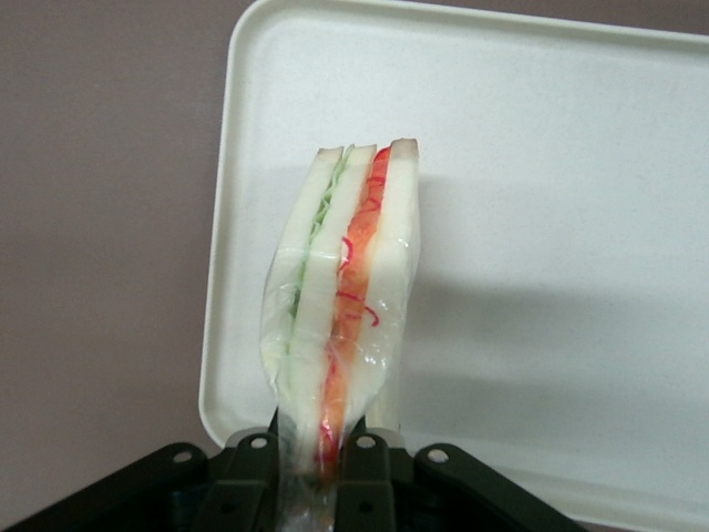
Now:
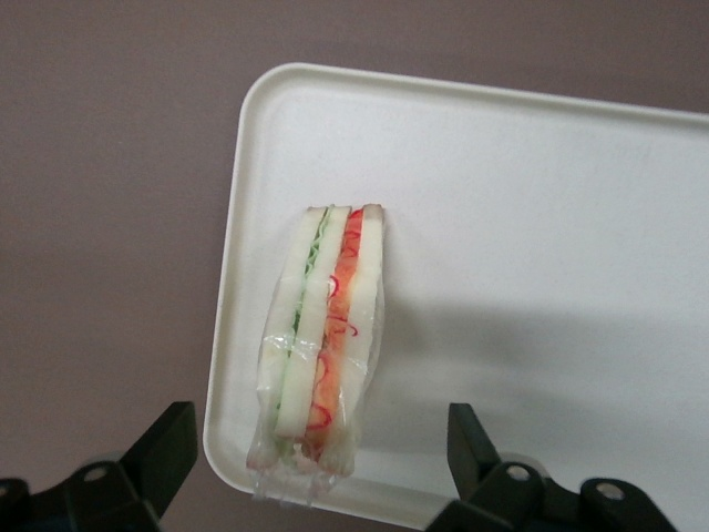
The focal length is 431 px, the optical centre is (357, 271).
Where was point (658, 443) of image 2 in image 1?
[675, 397]
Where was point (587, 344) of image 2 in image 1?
[604, 295]
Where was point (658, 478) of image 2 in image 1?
[674, 432]
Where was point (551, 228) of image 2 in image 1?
[568, 172]
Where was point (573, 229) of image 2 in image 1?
[592, 173]
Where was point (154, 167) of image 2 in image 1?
[136, 113]
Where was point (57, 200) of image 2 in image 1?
[29, 151]
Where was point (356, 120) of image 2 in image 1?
[356, 55]
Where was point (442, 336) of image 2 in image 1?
[451, 290]
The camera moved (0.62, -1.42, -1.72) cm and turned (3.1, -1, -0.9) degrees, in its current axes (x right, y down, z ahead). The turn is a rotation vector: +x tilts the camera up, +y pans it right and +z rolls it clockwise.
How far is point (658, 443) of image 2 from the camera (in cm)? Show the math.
Same point in image 1: (675, 397)
Lens distortion: small
With the camera's turn undone = (675, 397) rotated by (-3.1, 1, 0.9) degrees = (690, 430)
Shift in x = 690 - 658 = 32 px
Pixels from centre = 690 - 357 = 333 px
Depth = (focal length * move right - pixels from centre * move ahead) / shift = (431 * 0.62 - 333 * (-1.72)) / 32 = (267.22 - (-572.76)) / 32 = 839.98 / 32 = 26.2 cm
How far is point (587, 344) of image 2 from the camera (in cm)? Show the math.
Same point in image 1: (604, 295)
Lens distortion: small
With the camera's turn undone = (604, 295) rotated by (-3.1, 1, 0.9) degrees = (615, 323)
Shift in x = 615 - 587 = 28 px
Pixels from centre = 615 - 357 = 258 px
Depth = (focal length * move right - pixels from centre * move ahead) / shift = (431 * 0.62 - 258 * (-1.72)) / 28 = (267.22 - (-443.76)) / 28 = 710.98 / 28 = 25.4 cm
